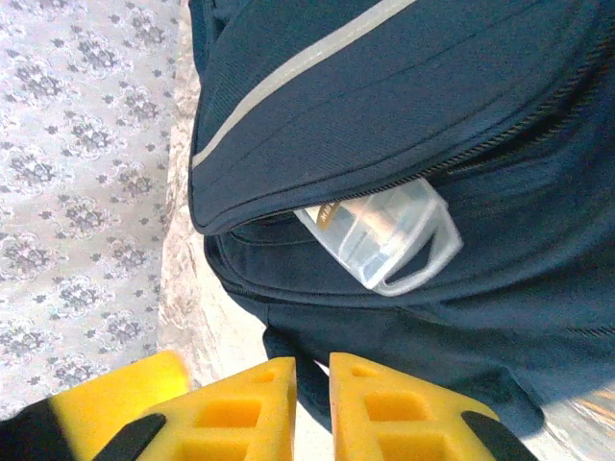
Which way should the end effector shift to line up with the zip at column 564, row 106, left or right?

Right

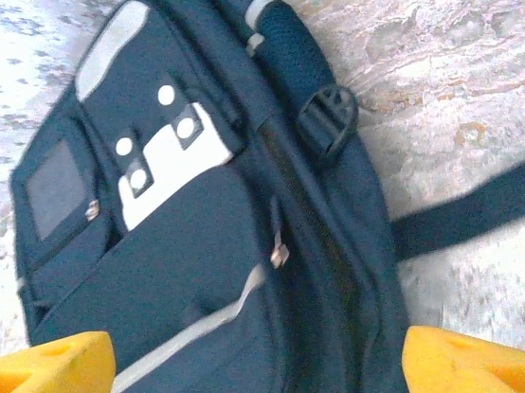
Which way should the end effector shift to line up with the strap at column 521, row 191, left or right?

Right

